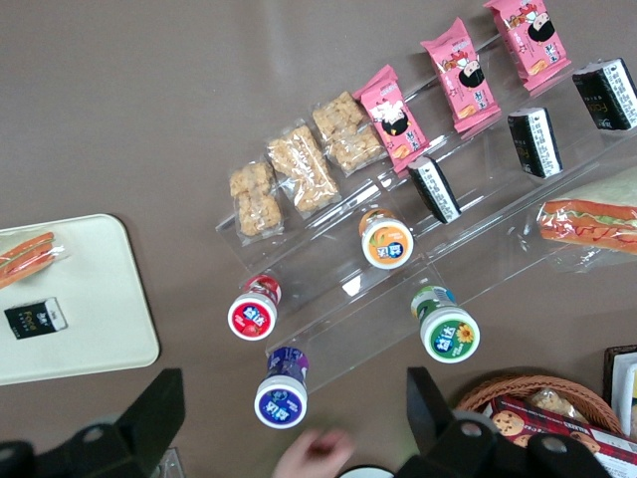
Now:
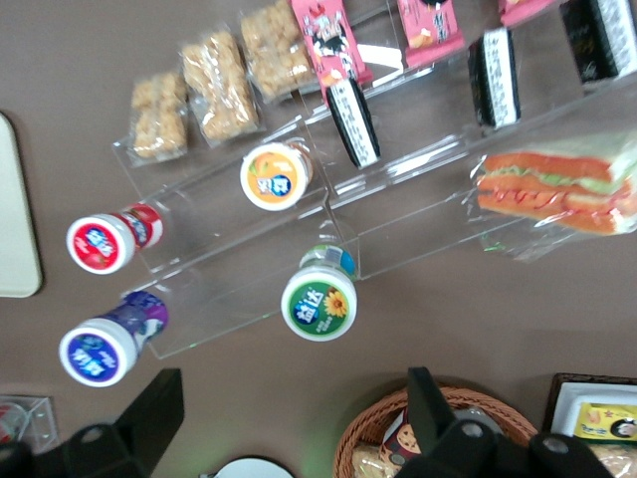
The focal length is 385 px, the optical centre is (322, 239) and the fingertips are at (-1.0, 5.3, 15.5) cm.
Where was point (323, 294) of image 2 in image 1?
[455, 329]
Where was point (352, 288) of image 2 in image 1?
[473, 319]
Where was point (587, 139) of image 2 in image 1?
[624, 187]
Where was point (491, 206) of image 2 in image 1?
[555, 238]
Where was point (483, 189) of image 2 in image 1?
[545, 226]
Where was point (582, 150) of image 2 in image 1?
[626, 198]
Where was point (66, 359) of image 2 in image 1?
[259, 412]
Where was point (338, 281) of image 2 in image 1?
[465, 317]
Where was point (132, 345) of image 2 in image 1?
[304, 391]
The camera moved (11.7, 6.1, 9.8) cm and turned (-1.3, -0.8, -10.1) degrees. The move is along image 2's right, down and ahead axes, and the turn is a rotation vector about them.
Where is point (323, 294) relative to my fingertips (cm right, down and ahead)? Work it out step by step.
Match in image 1: (455, 329)
Lens distortion: small
Without the rotation = (455, 329) rotated by (1.3, 0.8, 10.1) degrees = (443, 343)
Disparity in x = 443 − 323 = 120 px
Pixels from centre = 443 − 322 = 121 px
Depth = (focal length × move right − pixels from centre × move ahead) / disparity = (385 × 11.7 − 121 × 9.8) / 120 = (4504.5 − 1185.8) / 120 = 3318.7 / 120 = 27.7 cm
Right of the camera = (x − centre x) × depth / focal length = (323 − 322) × 27.7 / 385 = 0.1 cm
Down from the camera = (y − centre y) × depth / focal length = (294 − 239) × 27.7 / 385 = 4.0 cm
From the fingertips = (right, down, depth) − fingertips = (0.1, 4.0, 27.7) − (-1.0, 5.3, 15.5) = (1.1, -1.3, 12.2) cm
Between the fingers? no
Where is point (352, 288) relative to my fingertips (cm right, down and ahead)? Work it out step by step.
Match in image 1: (473, 319)
Lens distortion: small
Without the rotation = (473, 319) rotated by (1.3, 0.8, 10.1) degrees = (463, 336)
Disparity in x = 463 − 352 = 111 px
Pixels from centre = 463 − 322 = 141 px
Depth = (focal length × move right − pixels from centre × move ahead) / disparity = (385 × 11.7 − 141 × 9.8) / 111 = (4504.5 − 1381.8) / 111 = 3122.7 / 111 = 28.1 cm
Right of the camera = (x − centre x) × depth / focal length = (352 − 322) × 28.1 / 385 = 2.2 cm
Down from the camera = (y − centre y) × depth / focal length = (288 − 239) × 28.1 / 385 = 3.6 cm
From the fingertips = (right, down, depth) − fingertips = (2.2, 3.6, 28.1) − (-1.0, 5.3, 15.5) = (3.2, -1.7, 12.6) cm
Between the fingers? no
